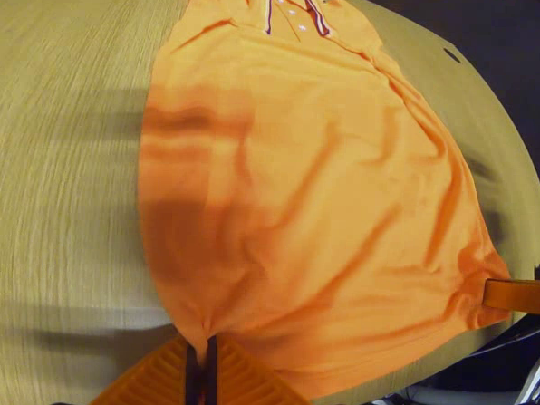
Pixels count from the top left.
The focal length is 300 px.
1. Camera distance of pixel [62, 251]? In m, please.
Approximately 0.128m.
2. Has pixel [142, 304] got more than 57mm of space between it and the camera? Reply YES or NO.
YES.
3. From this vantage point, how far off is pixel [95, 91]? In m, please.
0.173m, roughly.
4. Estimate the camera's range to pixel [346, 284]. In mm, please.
It's about 175mm away.
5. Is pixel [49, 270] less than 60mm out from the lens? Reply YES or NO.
NO.
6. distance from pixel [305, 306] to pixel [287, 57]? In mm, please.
239mm or so.
